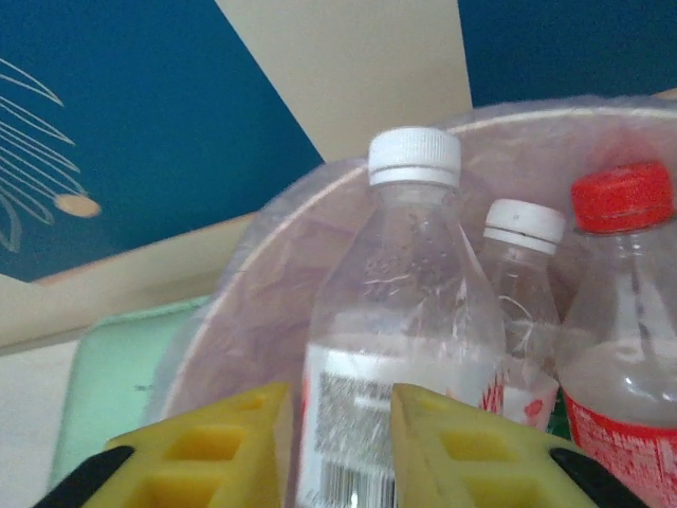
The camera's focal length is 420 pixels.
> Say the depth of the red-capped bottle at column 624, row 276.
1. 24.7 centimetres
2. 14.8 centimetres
2
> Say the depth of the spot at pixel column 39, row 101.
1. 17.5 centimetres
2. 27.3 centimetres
2
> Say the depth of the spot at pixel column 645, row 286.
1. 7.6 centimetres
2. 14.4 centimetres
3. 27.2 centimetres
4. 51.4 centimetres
2
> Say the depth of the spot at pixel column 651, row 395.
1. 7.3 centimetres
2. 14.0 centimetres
2
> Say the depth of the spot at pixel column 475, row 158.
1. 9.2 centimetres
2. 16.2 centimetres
2
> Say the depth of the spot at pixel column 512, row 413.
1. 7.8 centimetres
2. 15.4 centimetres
2
